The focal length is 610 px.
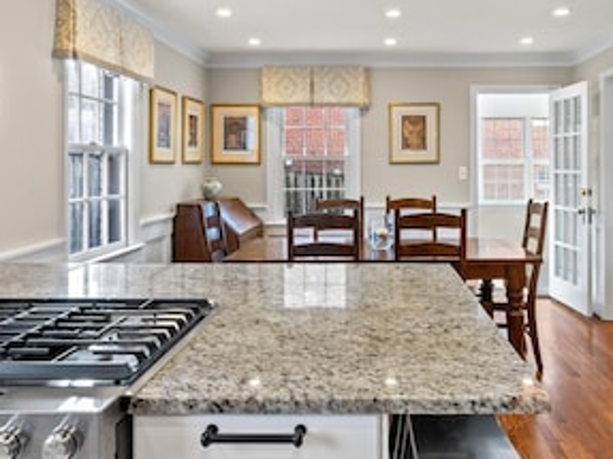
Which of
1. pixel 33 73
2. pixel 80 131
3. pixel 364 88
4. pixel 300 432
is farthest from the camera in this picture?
pixel 364 88

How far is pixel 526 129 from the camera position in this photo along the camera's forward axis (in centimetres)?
629

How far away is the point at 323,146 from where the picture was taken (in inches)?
236

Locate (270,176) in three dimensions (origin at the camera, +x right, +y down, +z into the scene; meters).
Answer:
(-0.33, -0.54, 6.01)

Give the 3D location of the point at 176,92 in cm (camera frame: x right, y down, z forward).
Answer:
(-105, -114, 511)

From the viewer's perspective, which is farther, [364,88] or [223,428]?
[364,88]

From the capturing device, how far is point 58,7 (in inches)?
127

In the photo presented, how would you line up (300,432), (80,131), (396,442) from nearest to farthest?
(300,432) → (396,442) → (80,131)

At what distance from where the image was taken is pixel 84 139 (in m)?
3.89

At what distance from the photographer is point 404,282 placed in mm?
2050

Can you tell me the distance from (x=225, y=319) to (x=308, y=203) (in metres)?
4.46

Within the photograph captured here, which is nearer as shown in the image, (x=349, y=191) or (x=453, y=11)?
(x=453, y=11)

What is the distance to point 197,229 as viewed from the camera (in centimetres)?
500

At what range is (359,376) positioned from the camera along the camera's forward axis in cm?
115

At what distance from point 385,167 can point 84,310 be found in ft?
14.8

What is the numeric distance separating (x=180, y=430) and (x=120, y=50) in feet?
10.5

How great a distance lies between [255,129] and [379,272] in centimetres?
392

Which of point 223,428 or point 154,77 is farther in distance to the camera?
point 154,77

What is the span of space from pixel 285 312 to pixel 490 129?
5275 mm

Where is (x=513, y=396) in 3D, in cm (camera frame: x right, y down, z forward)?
(35, 28, 102)

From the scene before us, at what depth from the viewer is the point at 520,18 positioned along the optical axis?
4.18 meters

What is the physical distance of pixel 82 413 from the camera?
1041mm

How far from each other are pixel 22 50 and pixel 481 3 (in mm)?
2694
